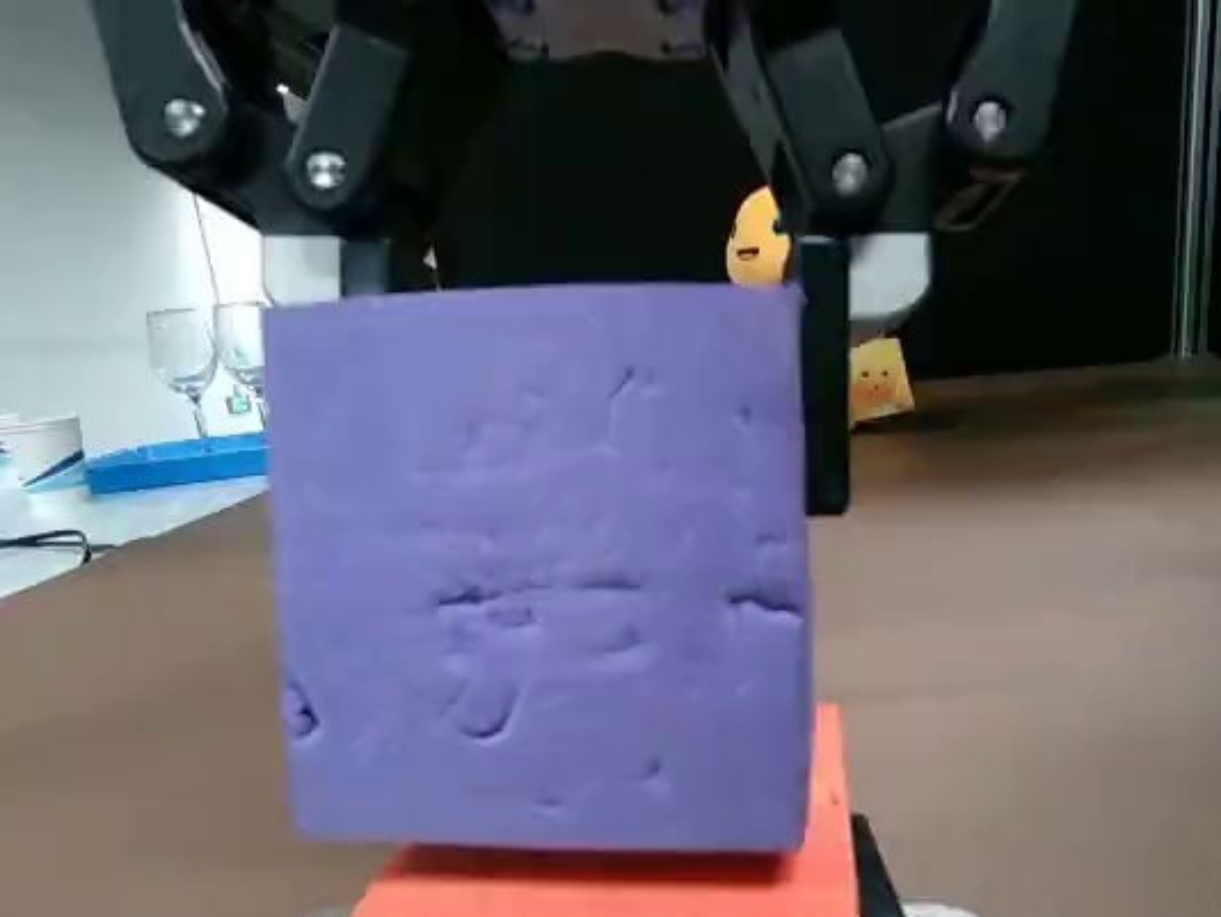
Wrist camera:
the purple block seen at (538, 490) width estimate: 5.5 cm
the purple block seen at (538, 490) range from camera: 8.9 cm
